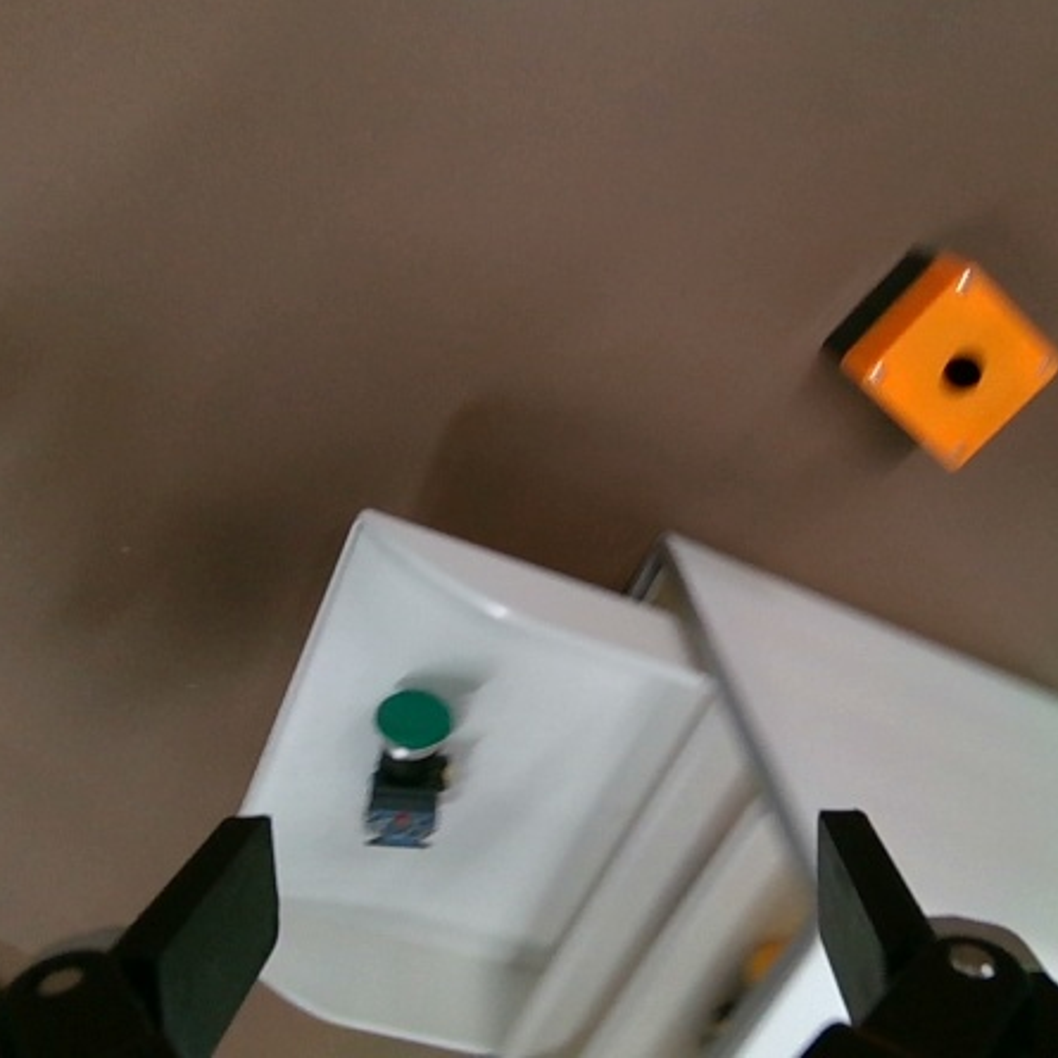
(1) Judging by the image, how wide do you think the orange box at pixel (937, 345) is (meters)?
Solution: 0.095 m
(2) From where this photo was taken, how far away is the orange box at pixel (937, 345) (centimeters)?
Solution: That's 44.8 cm.
